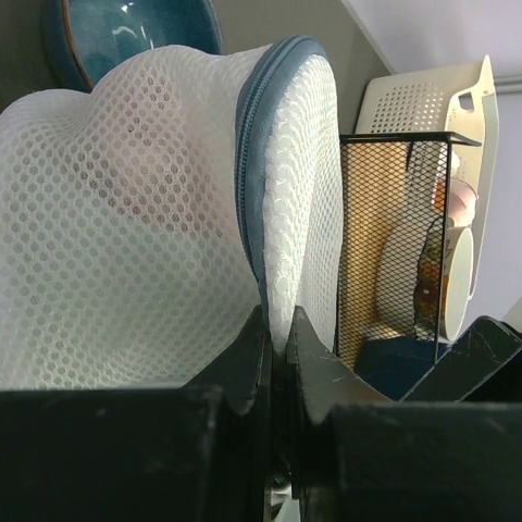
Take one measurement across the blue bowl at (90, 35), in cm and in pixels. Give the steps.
Actual span: about 13.3 cm
Edge pixels: (45, 45), (220, 45)
Span in the image = 220 - 45 = 175 px
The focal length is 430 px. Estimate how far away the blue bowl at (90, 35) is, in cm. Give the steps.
Depth = focal length * actual span / span in the image = 430 * 13.3 / 175 = 32.7 cm
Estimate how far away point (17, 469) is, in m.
0.030
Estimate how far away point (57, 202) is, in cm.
13.3
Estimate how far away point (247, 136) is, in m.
0.106
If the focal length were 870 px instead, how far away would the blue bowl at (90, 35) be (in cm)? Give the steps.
Depth = focal length * actual span / span in the image = 870 * 13.3 / 175 = 66.1 cm
